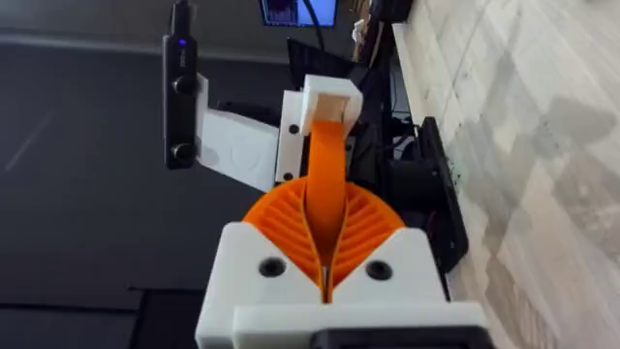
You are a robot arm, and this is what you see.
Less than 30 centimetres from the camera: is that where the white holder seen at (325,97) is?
yes
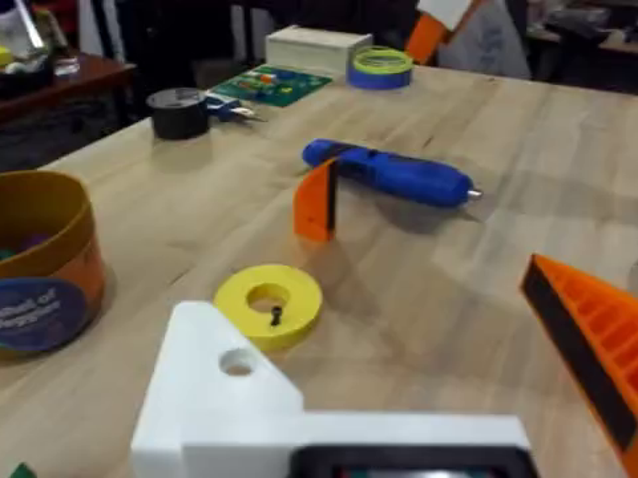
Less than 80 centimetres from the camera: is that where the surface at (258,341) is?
yes
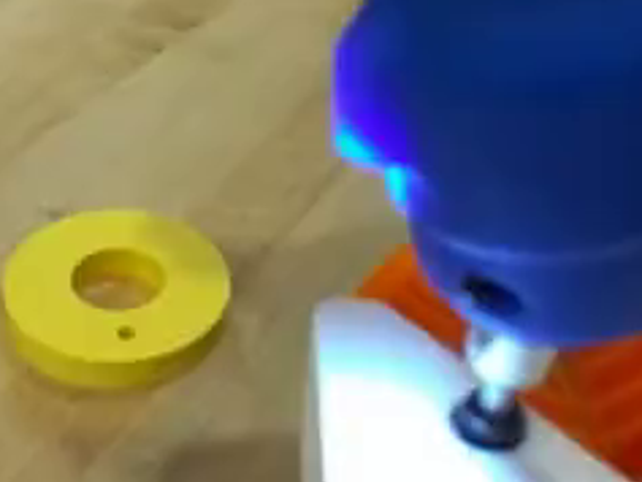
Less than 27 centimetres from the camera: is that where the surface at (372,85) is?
yes
